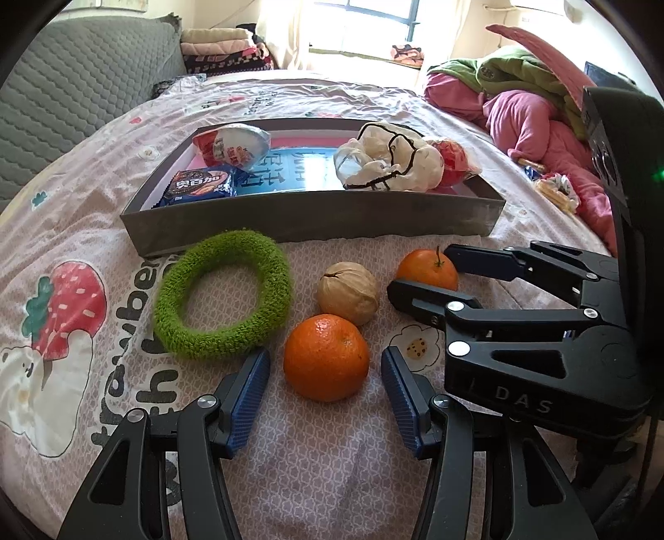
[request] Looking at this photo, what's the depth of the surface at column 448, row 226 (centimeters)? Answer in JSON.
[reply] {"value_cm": 18.4}
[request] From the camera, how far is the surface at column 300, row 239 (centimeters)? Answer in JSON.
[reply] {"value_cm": 17.1}
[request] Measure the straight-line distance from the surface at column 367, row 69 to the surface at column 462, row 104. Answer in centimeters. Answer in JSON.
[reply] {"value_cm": 219.9}
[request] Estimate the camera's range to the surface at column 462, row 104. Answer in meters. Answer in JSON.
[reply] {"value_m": 0.666}
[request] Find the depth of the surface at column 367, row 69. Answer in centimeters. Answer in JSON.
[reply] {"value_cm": 204.8}
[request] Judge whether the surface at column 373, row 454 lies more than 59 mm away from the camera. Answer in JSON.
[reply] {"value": true}
